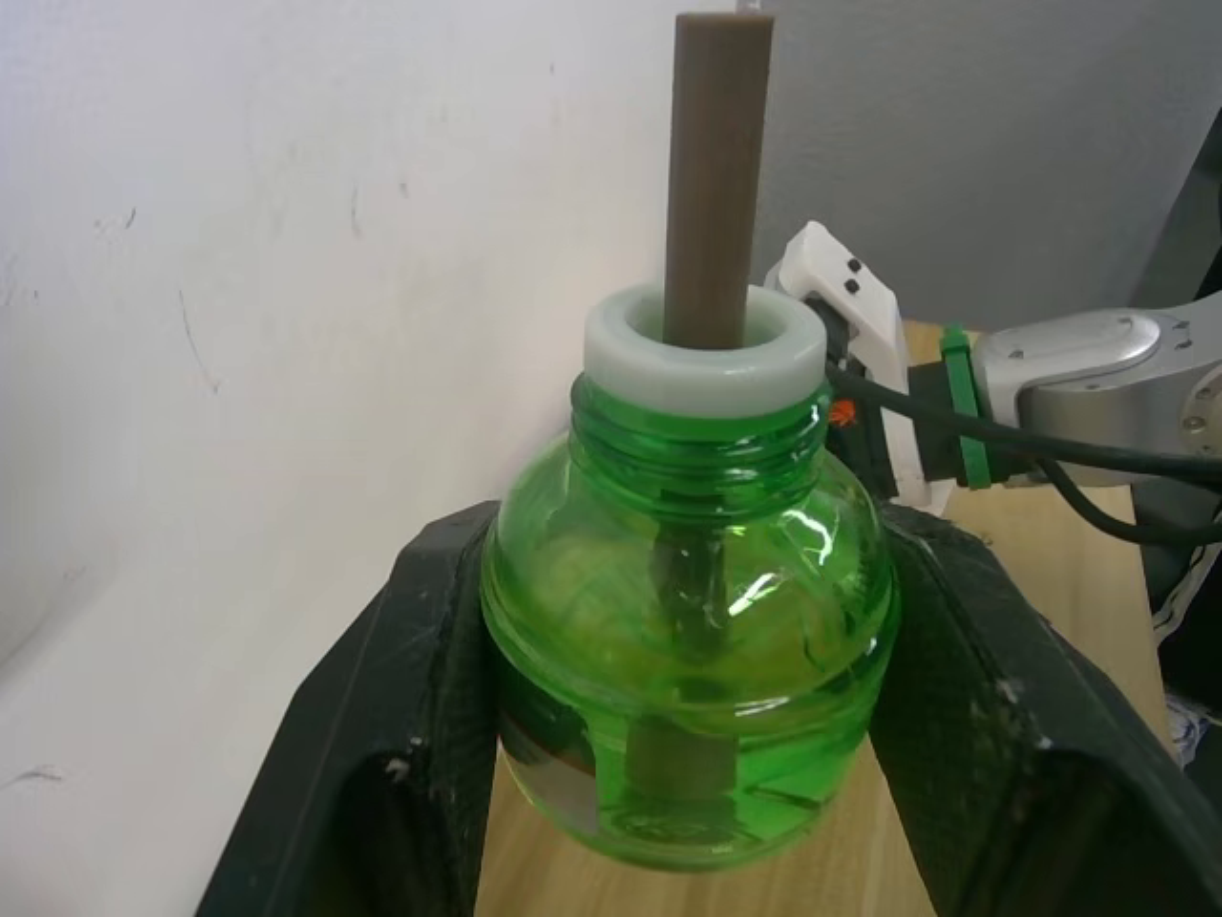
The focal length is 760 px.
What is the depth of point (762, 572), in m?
0.068
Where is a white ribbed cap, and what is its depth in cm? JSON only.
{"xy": [753, 381], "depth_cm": 6.2}
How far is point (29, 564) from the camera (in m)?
0.165
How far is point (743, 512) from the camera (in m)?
0.067
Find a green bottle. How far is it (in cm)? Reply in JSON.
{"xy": [690, 583], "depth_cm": 6.7}
